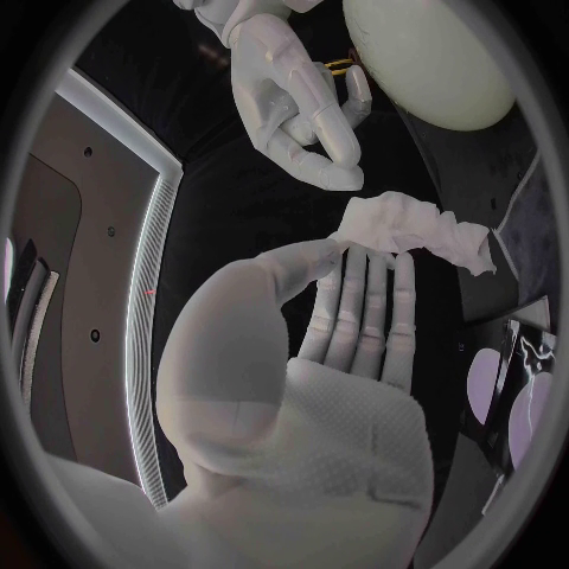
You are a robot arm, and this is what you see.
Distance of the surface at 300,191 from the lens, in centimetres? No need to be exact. Its depth is about 69cm.
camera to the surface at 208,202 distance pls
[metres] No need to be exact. Close to 0.96m.
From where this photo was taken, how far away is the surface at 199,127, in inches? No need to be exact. Its depth is about 37in.
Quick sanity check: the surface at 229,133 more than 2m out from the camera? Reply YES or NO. NO
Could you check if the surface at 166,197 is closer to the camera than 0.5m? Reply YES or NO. NO
